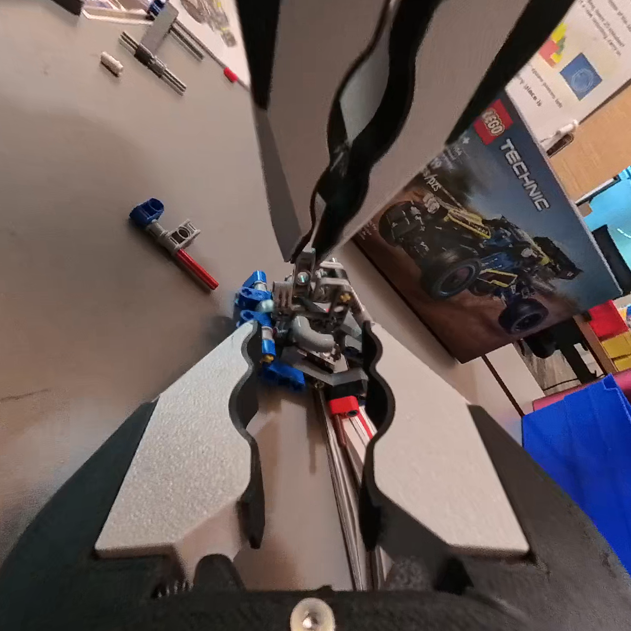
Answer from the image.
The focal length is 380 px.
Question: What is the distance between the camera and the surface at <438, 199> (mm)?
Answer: 304 mm.

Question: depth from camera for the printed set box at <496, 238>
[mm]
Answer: 310 mm.

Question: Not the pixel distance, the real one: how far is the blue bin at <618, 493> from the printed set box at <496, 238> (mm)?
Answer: 222 mm.

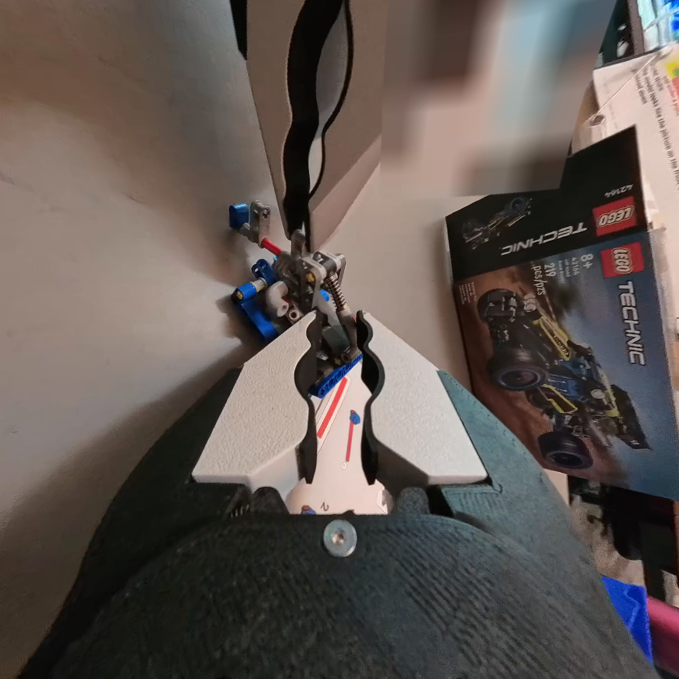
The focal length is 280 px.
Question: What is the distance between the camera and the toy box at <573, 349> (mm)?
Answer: 229 mm.

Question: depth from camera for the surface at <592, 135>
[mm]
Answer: 285 mm.

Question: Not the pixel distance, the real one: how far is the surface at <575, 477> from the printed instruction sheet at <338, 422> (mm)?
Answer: 2133 mm.

